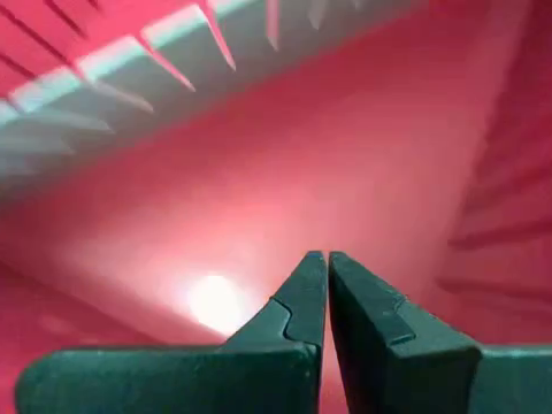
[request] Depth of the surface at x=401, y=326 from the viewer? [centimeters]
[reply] 6.3
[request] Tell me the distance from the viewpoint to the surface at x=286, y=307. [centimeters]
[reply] 7.0
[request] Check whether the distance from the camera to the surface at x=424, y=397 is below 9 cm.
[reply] yep
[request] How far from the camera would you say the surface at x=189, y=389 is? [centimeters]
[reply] 3.5
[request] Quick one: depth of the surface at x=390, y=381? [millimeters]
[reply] 55
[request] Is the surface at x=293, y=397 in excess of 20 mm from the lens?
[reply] yep
